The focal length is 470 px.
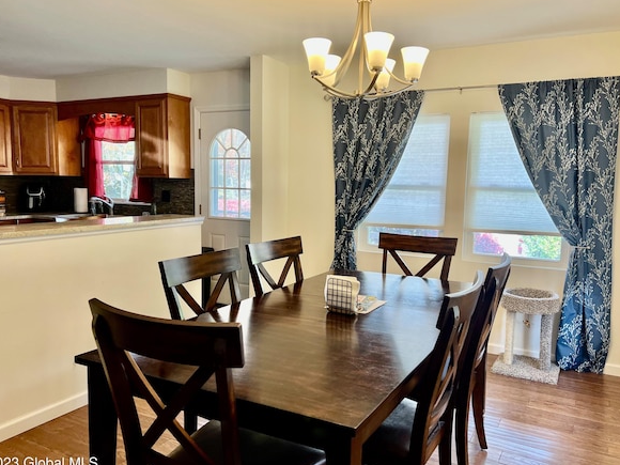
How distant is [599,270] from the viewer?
132 inches

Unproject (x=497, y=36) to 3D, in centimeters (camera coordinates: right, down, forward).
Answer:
(137, -143, 341)

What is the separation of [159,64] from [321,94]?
1.60 meters

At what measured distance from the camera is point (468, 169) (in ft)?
12.4

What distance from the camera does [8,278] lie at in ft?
7.98

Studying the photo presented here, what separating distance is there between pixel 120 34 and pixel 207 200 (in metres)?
1.85

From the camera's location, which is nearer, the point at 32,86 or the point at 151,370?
the point at 151,370

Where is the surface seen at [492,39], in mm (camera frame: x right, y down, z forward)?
(1351, -1433, 3459)

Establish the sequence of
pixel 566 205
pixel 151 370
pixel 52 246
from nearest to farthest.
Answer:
pixel 151 370 → pixel 52 246 → pixel 566 205

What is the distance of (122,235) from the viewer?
3028 millimetres

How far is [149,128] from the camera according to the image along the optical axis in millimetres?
4826

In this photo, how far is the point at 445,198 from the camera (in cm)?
388

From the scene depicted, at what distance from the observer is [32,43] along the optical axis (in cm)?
387

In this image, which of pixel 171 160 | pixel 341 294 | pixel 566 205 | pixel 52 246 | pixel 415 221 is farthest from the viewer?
pixel 171 160

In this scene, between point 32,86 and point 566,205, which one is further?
point 32,86

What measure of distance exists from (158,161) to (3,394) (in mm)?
2809

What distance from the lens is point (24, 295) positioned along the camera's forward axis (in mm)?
2519

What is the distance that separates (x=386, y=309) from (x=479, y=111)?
2.25 m

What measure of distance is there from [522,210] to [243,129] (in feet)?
8.86

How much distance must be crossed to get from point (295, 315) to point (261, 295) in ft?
1.39

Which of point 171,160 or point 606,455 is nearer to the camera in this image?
point 606,455

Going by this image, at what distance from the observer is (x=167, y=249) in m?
3.38

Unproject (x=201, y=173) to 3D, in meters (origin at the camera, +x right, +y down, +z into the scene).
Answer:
(-1.15, -0.62, 5.00)
